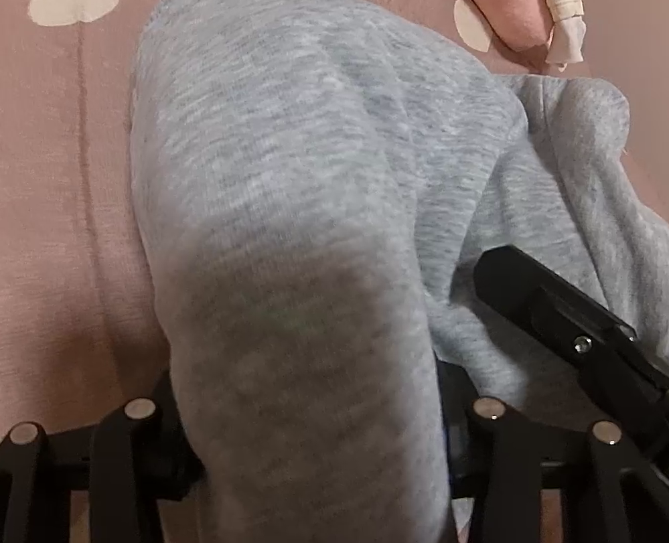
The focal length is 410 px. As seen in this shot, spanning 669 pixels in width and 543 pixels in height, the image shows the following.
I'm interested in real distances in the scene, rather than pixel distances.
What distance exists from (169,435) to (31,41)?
22.3 cm

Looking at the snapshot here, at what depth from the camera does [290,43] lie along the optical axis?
0.314ft

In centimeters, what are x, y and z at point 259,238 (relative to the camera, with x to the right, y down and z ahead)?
(-1.4, -0.6, 7.9)

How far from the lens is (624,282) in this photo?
4.64 inches

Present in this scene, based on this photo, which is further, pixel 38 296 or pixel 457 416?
pixel 38 296

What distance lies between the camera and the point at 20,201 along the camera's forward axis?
12.5 cm

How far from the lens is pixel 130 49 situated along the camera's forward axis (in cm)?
18.3

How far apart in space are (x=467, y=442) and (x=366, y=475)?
0.02 metres

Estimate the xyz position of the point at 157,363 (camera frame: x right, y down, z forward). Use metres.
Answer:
(-0.058, 0.031, 0.125)

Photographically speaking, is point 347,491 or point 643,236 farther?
point 643,236

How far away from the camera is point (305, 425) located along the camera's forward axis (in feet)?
0.23

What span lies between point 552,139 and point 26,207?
0.21 meters

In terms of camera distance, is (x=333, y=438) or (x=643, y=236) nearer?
(x=333, y=438)

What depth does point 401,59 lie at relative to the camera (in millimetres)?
117

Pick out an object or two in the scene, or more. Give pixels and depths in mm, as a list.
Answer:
- light grey knit garment (306, 164): 84 mm

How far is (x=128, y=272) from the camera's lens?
13.5cm

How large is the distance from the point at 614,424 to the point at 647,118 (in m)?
0.98

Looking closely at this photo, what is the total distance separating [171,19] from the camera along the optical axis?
10.9cm
